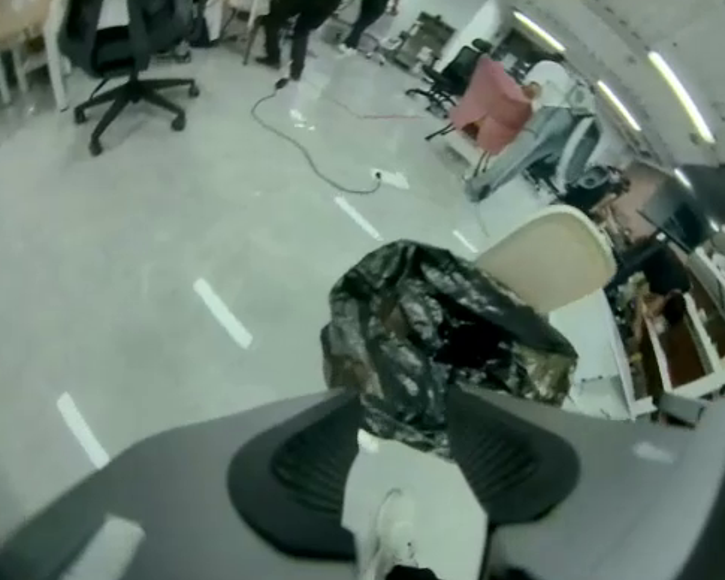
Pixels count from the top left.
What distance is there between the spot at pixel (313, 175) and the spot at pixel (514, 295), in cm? 94.5 centimetres
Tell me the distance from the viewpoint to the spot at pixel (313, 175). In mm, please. 946 millimetres
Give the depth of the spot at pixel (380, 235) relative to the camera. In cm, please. 94.0 centimetres
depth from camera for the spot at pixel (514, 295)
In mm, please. 312 millimetres
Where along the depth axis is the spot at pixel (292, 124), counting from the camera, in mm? 1072 millimetres
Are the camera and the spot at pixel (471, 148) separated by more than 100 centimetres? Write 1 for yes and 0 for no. 1
